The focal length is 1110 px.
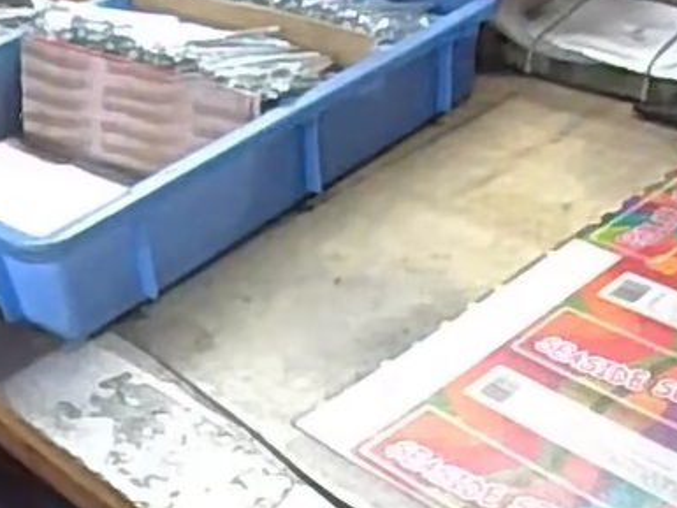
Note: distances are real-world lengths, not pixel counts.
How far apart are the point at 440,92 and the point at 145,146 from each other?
8.61 inches

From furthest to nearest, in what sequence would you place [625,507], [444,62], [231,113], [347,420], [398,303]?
[444,62] > [231,113] > [398,303] > [347,420] > [625,507]

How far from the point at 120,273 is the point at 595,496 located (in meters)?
0.291

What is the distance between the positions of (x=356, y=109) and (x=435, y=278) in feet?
0.504

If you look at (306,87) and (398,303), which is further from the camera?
(306,87)

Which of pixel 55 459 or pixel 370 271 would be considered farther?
pixel 370 271

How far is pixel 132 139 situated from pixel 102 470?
1.010ft

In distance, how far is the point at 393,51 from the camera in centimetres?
77.4

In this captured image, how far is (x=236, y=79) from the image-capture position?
719 millimetres

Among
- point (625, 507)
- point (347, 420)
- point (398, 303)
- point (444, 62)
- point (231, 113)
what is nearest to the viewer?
point (625, 507)

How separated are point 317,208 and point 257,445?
238mm

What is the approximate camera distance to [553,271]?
0.658 meters

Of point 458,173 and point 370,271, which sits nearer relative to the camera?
point 370,271

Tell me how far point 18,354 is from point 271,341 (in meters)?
0.146

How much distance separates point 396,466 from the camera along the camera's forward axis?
20.48 inches

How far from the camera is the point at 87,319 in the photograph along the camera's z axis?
2.041ft

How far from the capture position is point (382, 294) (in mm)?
653

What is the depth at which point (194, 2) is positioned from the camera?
88.2 centimetres

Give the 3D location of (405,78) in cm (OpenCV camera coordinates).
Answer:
(4.7, -12.2, 79.3)

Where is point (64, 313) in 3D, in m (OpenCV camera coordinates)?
(-0.152, 0.033, 0.614)

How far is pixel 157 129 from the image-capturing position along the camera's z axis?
0.769m

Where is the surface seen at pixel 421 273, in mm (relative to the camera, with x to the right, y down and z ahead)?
(50, 12, 670)

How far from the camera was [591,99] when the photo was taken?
853 mm
